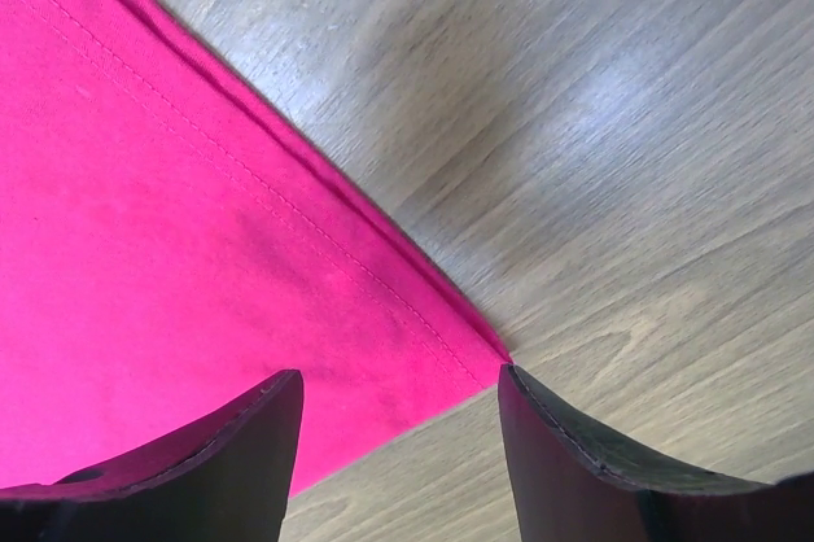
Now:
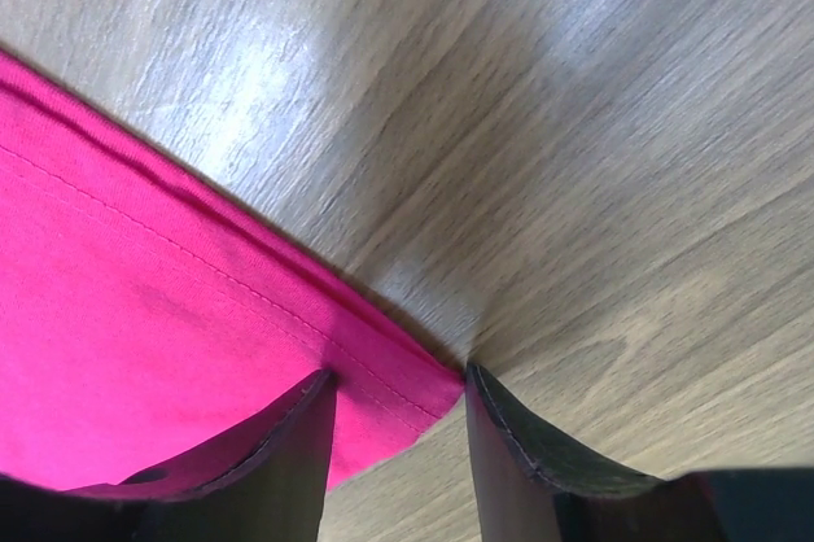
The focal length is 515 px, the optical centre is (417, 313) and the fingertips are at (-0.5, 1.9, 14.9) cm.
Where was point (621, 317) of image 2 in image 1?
[629, 314]
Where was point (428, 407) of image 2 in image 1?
[477, 376]
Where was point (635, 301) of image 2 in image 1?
[641, 303]
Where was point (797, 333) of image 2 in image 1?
[752, 339]
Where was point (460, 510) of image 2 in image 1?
[476, 479]
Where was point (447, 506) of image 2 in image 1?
[466, 474]
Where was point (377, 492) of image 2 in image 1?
[410, 457]
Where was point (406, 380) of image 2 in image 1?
[465, 348]
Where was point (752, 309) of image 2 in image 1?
[722, 316]
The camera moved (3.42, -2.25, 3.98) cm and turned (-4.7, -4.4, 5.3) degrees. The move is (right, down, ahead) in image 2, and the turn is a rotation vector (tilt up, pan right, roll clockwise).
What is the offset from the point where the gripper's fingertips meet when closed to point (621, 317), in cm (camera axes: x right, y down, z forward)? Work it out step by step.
In image 1: (629, 314)
Lens distortion: small
Corrected for the turn = (629, 314) rotated by (4.7, 4.4, -5.3) degrees = (675, 249)
Parallax in y = 249 - 317 = -68 px
Pixels from centre = 249 - 313 = -64 px
Depth = (focal length * move down - pixels from centre * move ahead) / parallax = (515 * (-2.25) - (-64) * 3.98) / (-68) = (-1158.75 - (-254.72)) / (-68) = -904.03 / (-68) = 13.3 cm
Right of the camera = (x - centre x) * depth / focal length = (621 - 417) * 13.3 / 515 = 5.3 cm
Down from the camera = (y - centre y) * depth / focal length = (317 - 313) * 13.3 / 515 = 0.1 cm
Offset = (right, down, depth) - fingertips = (5.3, 0.1, 13.3) - (-0.5, 1.9, 14.9) = (5.8, -1.8, -1.6) cm
Would closing now pinch that exact spot? no
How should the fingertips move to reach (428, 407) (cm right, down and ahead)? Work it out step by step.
In image 1: (477, 376)
Lens distortion: small
Corrected for the turn = (477, 376) rotated by (4.7, 4.4, -5.3) degrees = (521, 326)
Parallax in x = 521 - 428 = 93 px
Pixels from centre = 521 - 417 = 104 px
Depth = (focal length * move right - pixels from centre * move ahead) / parallax = (515 * 3.42 - 104 * 3.98) / 93 = (1761.3 - 413.92) / 93 = 1347.38 / 93 = 14.5 cm
Right of the camera = (x - centre x) * depth / focal length = (428 - 417) * 14.5 / 515 = 0.3 cm
Down from the camera = (y - centre y) * depth / focal length = (407 - 313) * 14.5 / 515 = 2.6 cm
Offset = (right, down, depth) - fingertips = (0.3, 2.6, 14.5) - (-0.5, 1.9, 14.9) = (0.8, 0.7, -0.4) cm
Would closing now pinch that exact spot? yes
